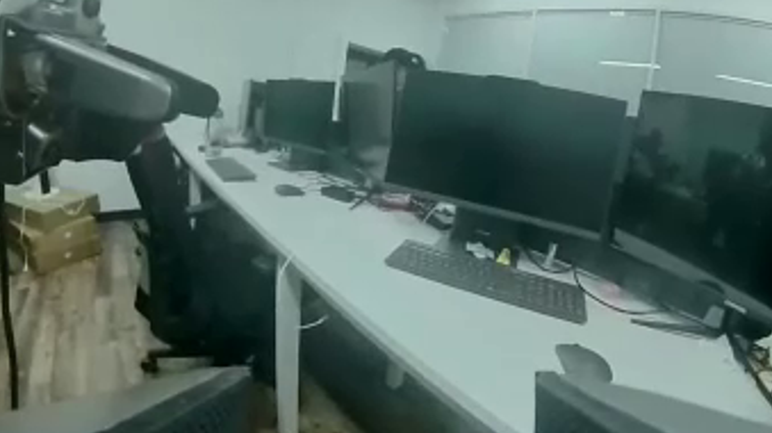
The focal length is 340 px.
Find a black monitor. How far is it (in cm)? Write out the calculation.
Location: (506, 149)
Edges: (394, 125), (612, 170)
Size in the image = √((612 − 394)² + (170 − 125)²) = 223 px
Actual size ≈ 54.0 cm
Distance = focal length × actual size ÷ size in the image = 340 × 54.0 ÷ 223 = 82.3 cm
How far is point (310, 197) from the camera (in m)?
1.18
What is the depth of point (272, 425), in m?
1.07
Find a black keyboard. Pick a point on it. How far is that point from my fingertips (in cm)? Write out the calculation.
Where the fingertips would meet: at (367, 366), depth ≈ 10.7 cm
Black keyboard: at (552, 297), depth ≈ 64.5 cm
Forward = object depth − fingertip depth = 64.5 − 10.7 = 53.8 cm
Right of the fingertips ≈ 33.7 cm
Down from the fingertips ≈ 13.3 cm
Total distance = √(forward² + right² + down²) = √(53.8² + 33.7² + 13.3²) = 64.9 cm
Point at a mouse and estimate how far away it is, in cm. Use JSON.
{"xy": [581, 363], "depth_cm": 45.2}
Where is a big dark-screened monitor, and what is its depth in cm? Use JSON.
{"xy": [709, 197], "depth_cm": 51.2}
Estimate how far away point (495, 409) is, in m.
0.37
